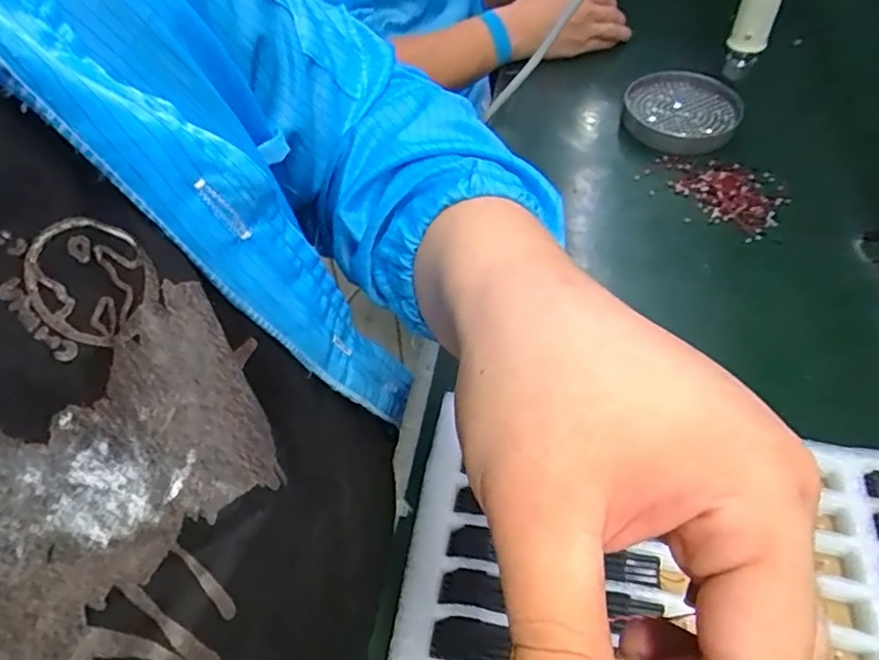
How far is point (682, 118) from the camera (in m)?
0.588
